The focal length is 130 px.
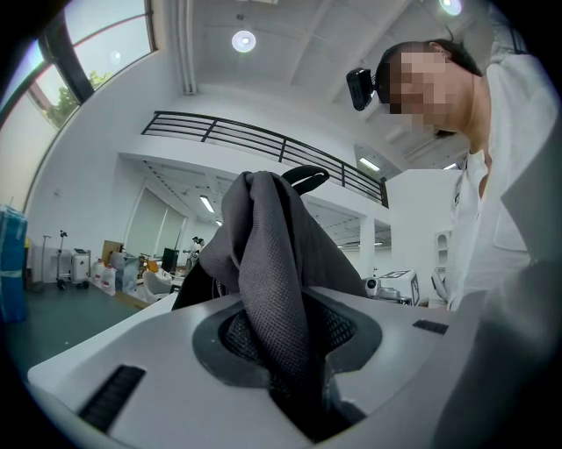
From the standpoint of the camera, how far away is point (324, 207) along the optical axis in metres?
3.172

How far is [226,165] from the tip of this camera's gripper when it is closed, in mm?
2251

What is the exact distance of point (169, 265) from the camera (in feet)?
11.691

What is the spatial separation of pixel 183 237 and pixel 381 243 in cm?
863.3

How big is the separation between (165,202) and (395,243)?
683.9cm

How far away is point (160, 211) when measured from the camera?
3463mm

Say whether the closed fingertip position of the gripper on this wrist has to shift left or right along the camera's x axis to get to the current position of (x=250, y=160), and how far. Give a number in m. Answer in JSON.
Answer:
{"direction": "left", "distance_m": 0.514}

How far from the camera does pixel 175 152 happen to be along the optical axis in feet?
5.636

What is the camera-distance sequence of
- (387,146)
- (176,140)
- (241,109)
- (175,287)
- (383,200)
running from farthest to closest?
(387,146), (383,200), (241,109), (176,140), (175,287)

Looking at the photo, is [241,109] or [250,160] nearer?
[250,160]

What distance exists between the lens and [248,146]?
2.280 meters

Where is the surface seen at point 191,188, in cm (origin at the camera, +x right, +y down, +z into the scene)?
(-248.7, -97.5, 322.3)

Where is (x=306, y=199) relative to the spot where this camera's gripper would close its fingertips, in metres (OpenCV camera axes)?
(0.483, -0.516, 2.442)

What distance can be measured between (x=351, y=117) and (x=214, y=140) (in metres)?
4.514

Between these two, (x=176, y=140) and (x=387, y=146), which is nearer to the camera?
(x=176, y=140)

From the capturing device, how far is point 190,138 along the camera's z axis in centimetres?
201.6

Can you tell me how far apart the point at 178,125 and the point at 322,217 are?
4302 millimetres

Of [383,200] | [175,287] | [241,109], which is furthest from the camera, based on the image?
[383,200]

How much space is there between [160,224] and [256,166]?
4.151m

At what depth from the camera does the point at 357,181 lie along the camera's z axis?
2943 mm

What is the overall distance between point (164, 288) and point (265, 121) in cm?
364.7

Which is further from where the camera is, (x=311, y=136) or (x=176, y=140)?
(x=311, y=136)

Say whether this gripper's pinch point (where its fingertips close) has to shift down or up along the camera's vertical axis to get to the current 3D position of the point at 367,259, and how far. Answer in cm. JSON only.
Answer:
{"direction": "down", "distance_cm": 70.1}

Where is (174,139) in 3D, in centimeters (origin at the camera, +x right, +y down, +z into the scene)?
(-189.0, -147.7, 172.9)

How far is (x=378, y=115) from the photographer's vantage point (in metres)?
3.325

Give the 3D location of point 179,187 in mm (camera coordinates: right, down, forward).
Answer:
(-3000, -1060, 3284)

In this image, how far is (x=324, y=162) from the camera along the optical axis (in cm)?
280.0
